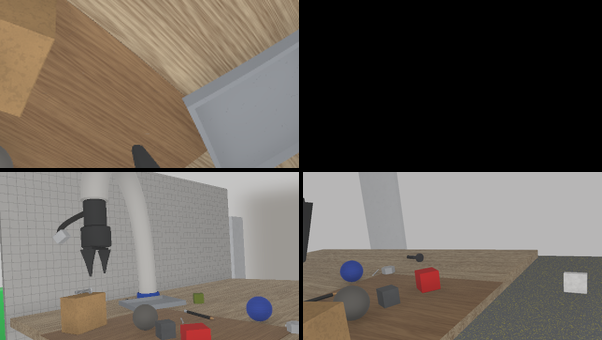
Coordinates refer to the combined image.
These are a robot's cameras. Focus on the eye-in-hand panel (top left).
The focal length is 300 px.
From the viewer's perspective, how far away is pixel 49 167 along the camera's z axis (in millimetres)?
295

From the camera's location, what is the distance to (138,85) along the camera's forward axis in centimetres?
26.4

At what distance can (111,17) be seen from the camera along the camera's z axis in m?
0.225

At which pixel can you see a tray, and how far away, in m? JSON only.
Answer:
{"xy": [262, 109], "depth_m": 0.318}

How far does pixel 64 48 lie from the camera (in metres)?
0.227

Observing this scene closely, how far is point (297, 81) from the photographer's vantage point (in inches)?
12.21

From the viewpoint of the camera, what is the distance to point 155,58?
0.837ft
